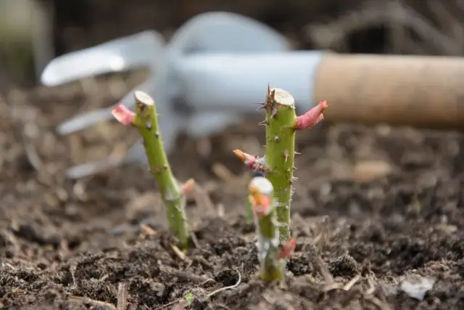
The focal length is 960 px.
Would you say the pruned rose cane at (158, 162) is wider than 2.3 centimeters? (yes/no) no
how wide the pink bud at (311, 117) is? approx. 0.7 centimeters
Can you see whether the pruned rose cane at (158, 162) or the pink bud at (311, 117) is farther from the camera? the pruned rose cane
